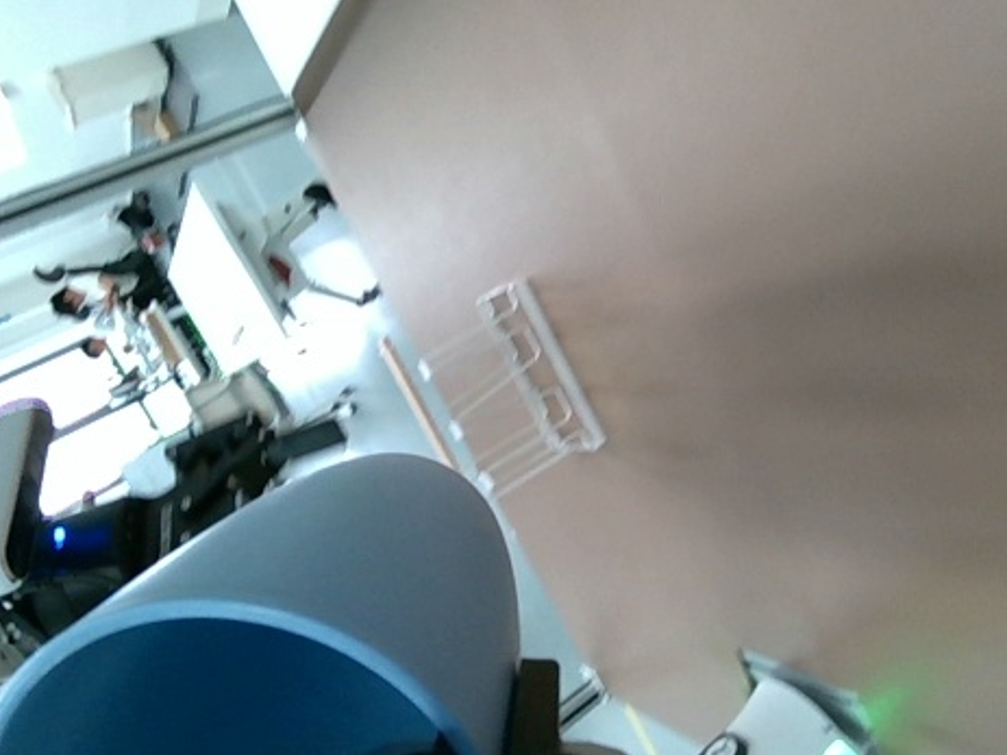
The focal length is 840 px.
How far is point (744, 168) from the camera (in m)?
0.631
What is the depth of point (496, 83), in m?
0.838
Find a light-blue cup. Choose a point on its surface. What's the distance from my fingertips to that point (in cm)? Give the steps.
Where the fingertips would meet: at (515, 710), depth ≈ 16.4 cm
Light-blue cup: at (327, 629), depth ≈ 10.9 cm
Ahead = object depth - fingertip depth = 10.9 - 16.4 = -5.5 cm
Right of the fingertips ≈ -2.1 cm
Down from the fingertips ≈ -3.0 cm
Total distance = sqrt(ahead^2 + right^2 + down^2) = sqrt((-5.5)^2 + (-2.1)^2 + (-3.0)^2) = 6.6 cm
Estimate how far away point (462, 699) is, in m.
0.120
